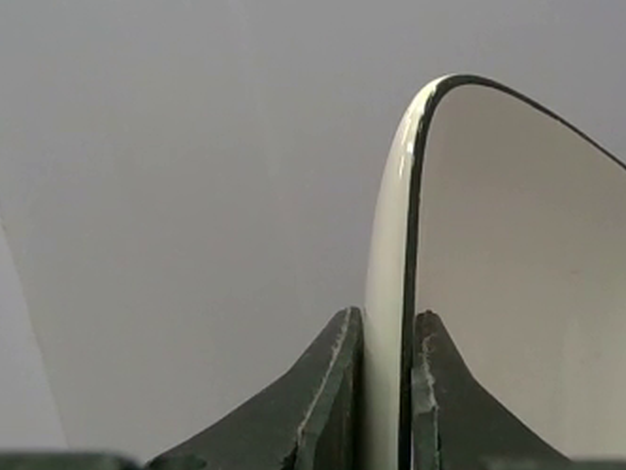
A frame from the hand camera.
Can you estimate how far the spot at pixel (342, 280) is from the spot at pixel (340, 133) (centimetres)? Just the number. 10.2
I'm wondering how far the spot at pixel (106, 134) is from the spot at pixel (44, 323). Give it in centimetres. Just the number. 24.4
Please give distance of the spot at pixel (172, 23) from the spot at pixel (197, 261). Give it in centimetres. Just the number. 18.3
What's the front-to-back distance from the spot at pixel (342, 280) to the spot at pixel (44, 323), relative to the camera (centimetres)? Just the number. 27.3
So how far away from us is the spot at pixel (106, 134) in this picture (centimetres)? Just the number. 64.8
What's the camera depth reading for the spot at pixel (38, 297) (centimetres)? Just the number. 78.2
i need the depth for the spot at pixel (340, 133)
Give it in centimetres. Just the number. 48.7
